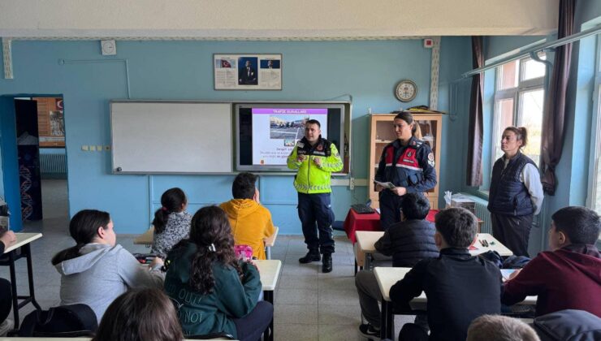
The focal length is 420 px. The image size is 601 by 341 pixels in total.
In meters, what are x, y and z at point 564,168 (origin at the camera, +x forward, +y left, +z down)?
(3.53, -2.23, -0.02)

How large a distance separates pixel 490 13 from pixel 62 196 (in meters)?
9.16

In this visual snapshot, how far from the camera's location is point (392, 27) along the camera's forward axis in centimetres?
336

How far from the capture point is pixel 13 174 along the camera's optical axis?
6207mm

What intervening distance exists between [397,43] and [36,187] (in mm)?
6155

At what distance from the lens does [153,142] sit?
222 inches

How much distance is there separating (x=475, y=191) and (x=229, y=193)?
3277 mm

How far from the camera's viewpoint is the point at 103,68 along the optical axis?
566 cm

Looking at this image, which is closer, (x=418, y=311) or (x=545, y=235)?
(x=418, y=311)

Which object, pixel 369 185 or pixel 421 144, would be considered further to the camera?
pixel 369 185

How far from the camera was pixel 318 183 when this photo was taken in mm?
4297

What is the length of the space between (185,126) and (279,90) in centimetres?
136

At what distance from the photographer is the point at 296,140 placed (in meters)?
5.61

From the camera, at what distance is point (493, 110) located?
5.36m

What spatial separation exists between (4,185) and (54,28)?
373 cm

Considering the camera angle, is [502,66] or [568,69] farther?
[502,66]

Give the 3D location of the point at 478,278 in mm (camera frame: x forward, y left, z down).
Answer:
(1733, -741, 451)

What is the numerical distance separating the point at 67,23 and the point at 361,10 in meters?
2.36

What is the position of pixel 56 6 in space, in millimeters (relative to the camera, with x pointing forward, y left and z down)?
(3354, 1963, -1323)

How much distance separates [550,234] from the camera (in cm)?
194

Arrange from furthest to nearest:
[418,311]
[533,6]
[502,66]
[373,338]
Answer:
[502,66] → [533,6] → [373,338] → [418,311]

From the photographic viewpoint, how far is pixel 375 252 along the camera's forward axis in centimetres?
303

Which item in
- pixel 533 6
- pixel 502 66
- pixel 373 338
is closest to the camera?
pixel 373 338
